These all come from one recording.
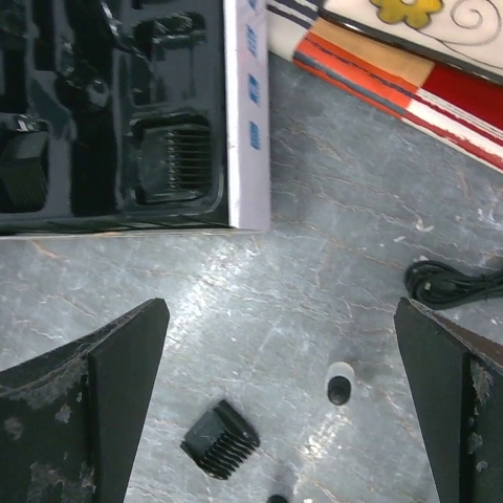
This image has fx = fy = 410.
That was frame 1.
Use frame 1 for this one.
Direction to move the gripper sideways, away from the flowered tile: left.
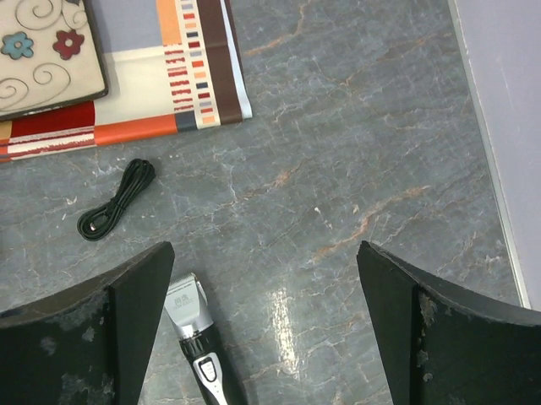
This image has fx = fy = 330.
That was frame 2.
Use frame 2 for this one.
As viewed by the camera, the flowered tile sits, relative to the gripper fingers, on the left.
